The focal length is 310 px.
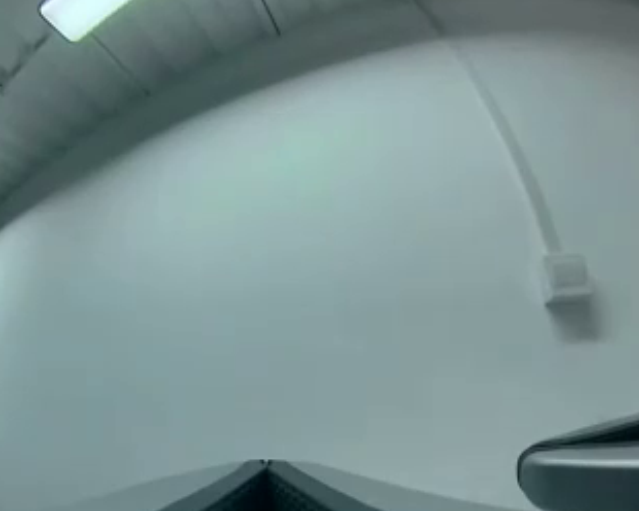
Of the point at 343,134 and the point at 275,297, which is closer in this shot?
the point at 275,297

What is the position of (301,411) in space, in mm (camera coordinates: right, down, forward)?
(-29, 311, 574)

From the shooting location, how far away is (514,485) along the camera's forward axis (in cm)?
42.1

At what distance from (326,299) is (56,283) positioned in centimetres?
115.4

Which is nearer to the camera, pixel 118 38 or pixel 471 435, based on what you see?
pixel 471 435

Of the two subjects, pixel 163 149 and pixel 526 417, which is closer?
pixel 526 417

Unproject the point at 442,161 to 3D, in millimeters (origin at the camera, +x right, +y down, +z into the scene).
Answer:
(296, -230, 750)

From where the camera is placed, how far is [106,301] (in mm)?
875

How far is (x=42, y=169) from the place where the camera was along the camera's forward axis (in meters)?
1.627

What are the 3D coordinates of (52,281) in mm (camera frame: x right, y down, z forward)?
(-1129, 70, 1042)

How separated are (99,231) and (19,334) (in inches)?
25.59

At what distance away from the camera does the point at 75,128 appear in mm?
1522

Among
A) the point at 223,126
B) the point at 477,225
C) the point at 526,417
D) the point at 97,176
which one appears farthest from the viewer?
the point at 97,176

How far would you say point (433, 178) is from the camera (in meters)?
0.736

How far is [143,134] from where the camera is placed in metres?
1.260

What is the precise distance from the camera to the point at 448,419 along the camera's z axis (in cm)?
50.3

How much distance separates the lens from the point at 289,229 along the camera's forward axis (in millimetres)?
783

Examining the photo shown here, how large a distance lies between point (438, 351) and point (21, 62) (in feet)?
6.982

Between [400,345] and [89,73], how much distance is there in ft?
6.034

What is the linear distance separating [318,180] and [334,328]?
1.310 feet

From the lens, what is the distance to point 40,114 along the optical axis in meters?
1.358

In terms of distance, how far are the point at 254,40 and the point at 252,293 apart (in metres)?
1.236

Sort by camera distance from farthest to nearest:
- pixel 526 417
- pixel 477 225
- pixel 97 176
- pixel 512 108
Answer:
pixel 97 176 > pixel 512 108 > pixel 477 225 > pixel 526 417
